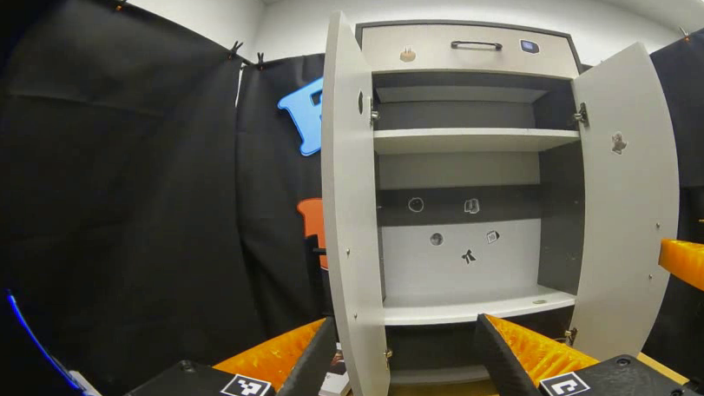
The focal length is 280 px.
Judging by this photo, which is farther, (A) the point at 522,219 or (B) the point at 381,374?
(A) the point at 522,219

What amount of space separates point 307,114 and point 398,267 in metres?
0.723

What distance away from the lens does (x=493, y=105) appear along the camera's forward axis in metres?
0.709

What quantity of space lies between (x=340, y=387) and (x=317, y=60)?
1297 mm

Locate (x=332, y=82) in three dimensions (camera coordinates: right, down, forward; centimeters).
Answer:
(-2.8, -15.3, 30.1)

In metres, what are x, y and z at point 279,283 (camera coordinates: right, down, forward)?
(-0.296, 0.369, 1.013)

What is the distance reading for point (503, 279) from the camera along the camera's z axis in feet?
2.366

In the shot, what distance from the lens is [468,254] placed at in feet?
2.445

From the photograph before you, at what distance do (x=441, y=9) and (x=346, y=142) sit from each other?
163.1 cm

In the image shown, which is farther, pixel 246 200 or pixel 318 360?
pixel 246 200

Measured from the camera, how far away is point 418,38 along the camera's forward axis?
0.502 meters

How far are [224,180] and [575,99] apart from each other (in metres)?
1.101

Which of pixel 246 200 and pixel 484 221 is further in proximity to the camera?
pixel 246 200

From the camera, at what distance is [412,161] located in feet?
2.541

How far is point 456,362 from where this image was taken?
575mm

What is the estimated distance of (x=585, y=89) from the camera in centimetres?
37.5

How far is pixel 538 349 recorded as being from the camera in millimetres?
87
